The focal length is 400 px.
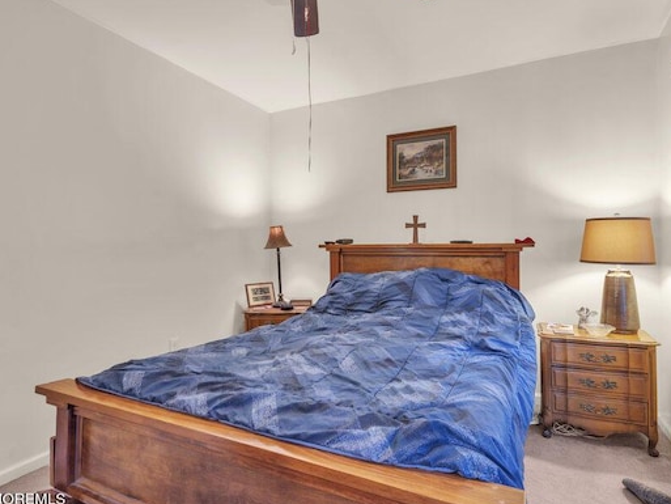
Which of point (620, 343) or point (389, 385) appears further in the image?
point (620, 343)

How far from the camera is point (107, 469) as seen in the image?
1354 mm

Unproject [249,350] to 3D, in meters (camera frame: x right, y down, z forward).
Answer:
(-0.38, 0.44, 1.82)

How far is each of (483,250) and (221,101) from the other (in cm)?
253

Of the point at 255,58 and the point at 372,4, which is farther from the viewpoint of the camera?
the point at 255,58

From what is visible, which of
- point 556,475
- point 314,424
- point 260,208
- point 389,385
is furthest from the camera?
point 260,208

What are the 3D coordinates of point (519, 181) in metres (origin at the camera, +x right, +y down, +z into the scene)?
(1.40, -0.53, 2.92)

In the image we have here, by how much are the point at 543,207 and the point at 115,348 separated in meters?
3.11

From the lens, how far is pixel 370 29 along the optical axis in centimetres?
252

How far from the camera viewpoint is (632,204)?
8.54 ft

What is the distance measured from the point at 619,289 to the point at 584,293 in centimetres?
37

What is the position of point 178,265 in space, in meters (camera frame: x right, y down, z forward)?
(-1.19, 0.10, 3.10)

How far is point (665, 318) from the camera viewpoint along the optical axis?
2.43m

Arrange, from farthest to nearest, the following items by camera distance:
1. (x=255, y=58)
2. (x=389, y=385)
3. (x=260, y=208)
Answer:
(x=260, y=208) > (x=255, y=58) > (x=389, y=385)

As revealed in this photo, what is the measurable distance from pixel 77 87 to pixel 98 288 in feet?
4.02

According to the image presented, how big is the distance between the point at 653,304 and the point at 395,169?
2.09 m

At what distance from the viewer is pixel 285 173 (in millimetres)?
3959

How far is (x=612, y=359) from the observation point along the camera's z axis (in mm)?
2248

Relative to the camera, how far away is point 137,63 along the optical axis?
2795mm

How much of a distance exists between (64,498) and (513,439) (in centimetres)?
149

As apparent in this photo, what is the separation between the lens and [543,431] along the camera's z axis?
241 cm

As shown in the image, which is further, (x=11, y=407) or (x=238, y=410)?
(x=11, y=407)

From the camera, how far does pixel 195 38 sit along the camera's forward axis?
269cm
